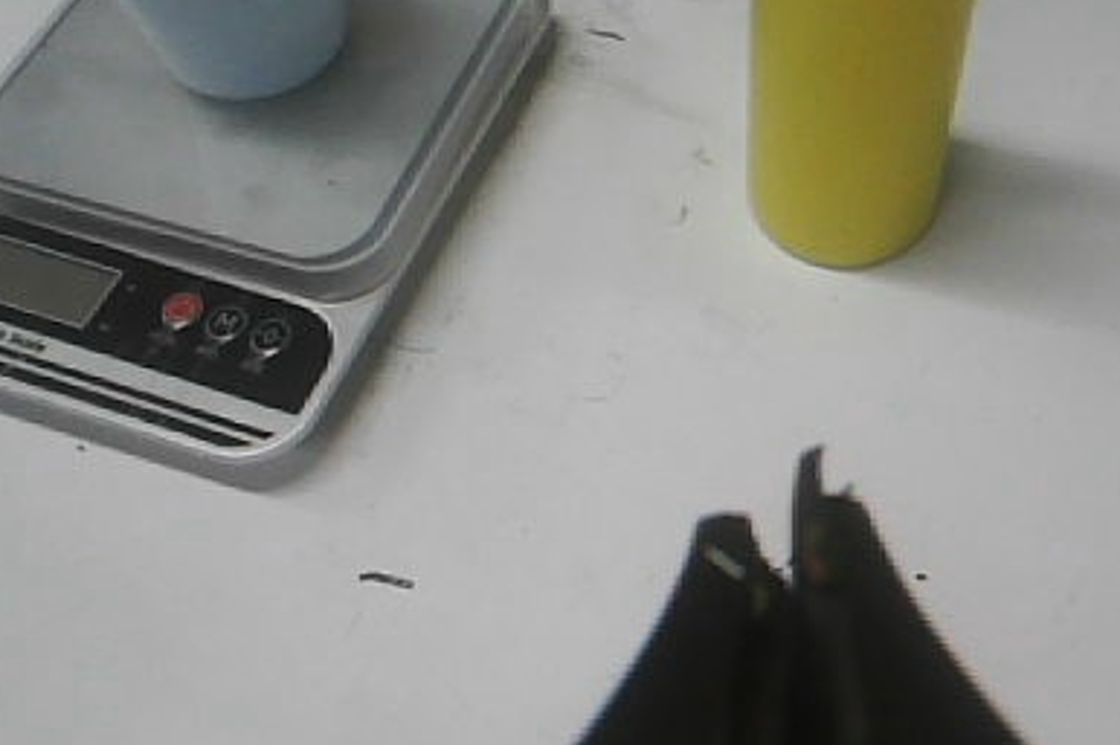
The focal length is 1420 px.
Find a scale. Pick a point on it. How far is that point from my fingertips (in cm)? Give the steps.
Where the fingertips would meet: pixel (796, 621), depth ≈ 11.7 cm
Scale: pixel (161, 271), depth ≈ 42.8 cm
Forward = object depth − fingertip depth = 42.8 − 11.7 = 31.1 cm
Right of the fingertips ≈ -18.1 cm
Down from the fingertips ≈ -2.0 cm
Straight-line distance = √(forward² + right² + down²) = √(31.1² + (-18.1)² + (-2.0)²) = 36.0 cm
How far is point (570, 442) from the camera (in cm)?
42.0
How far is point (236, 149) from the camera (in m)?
0.436
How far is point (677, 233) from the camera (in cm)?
46.6
